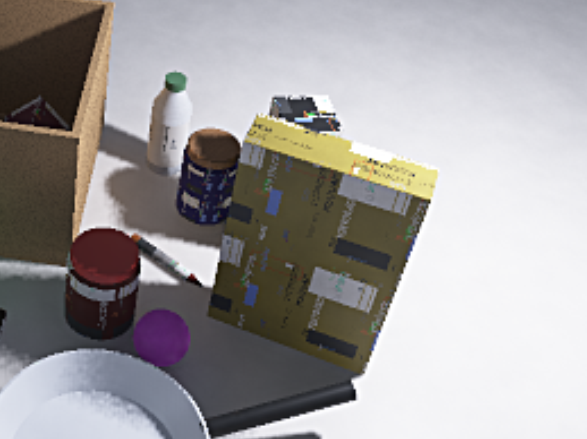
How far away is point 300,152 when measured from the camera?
1062 mm

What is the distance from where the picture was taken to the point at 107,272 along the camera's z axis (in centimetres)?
111.5

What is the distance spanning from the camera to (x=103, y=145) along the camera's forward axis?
4.741ft

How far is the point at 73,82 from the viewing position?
1.412 m

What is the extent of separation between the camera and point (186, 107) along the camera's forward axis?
1.360 metres

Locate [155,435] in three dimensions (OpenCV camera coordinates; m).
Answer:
(-0.152, 0.239, 1.110)

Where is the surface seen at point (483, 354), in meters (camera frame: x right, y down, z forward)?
(0.223, 0.161, 1.305)

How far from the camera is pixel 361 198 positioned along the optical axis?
3.501ft

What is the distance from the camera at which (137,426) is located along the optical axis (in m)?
1.112

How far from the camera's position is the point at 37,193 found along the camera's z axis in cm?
117.3

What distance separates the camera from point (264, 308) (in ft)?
3.985
